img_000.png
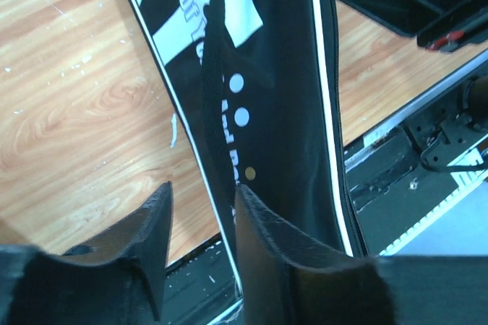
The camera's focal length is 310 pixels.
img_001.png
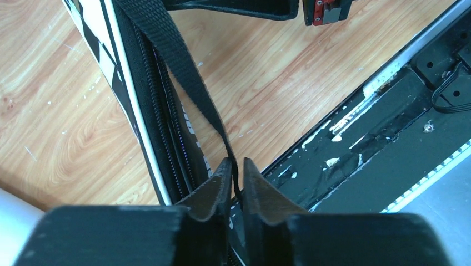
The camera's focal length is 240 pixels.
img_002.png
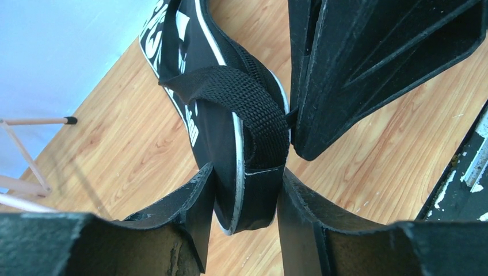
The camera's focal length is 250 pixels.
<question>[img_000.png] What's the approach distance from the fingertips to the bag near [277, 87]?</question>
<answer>6.1 cm.</answer>
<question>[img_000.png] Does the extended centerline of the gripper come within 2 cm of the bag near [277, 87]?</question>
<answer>No.</answer>
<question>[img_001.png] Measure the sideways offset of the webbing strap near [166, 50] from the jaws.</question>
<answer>3.2 cm to the left.</answer>
